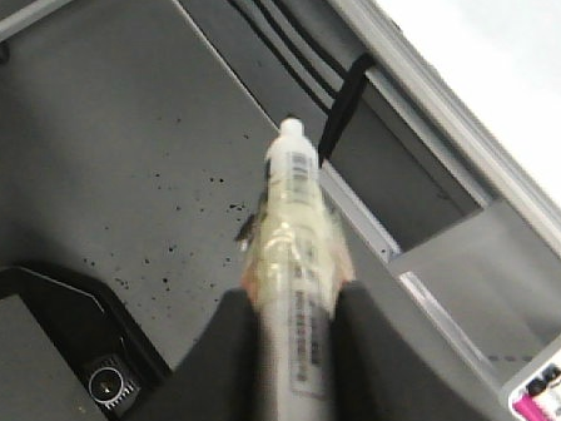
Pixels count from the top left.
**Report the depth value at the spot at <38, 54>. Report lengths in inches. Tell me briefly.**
Its depth is about 46.7 inches.

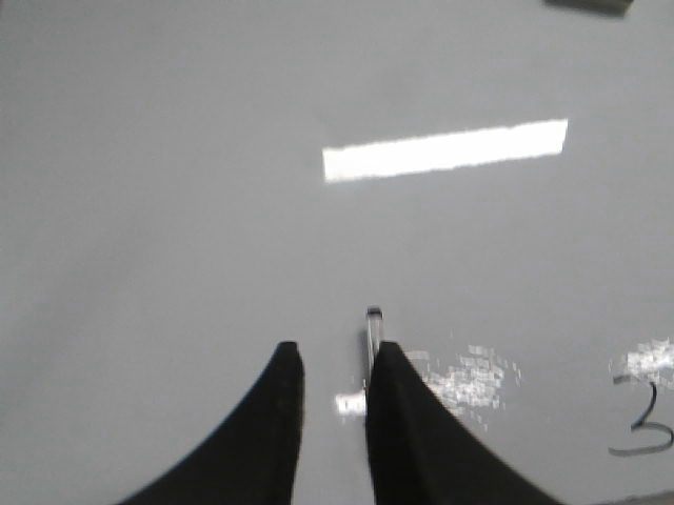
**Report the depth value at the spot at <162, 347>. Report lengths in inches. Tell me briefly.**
Its depth is about 18.8 inches.

